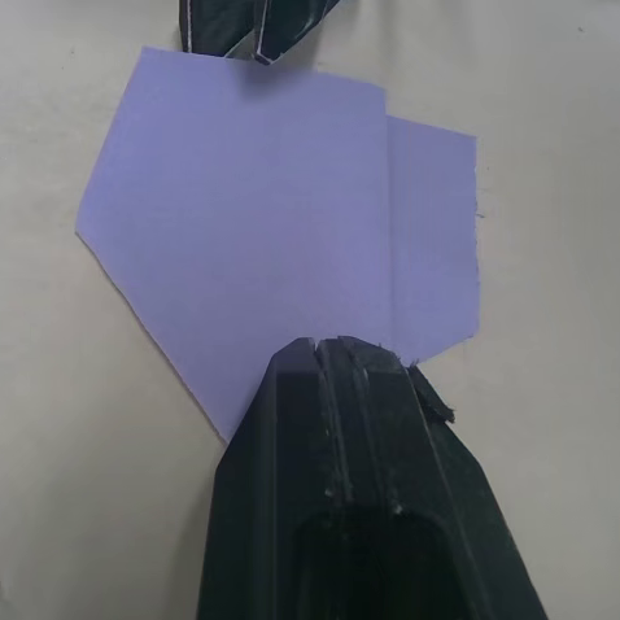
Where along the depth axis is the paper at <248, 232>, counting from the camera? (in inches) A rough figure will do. 4
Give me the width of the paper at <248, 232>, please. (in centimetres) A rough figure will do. 8
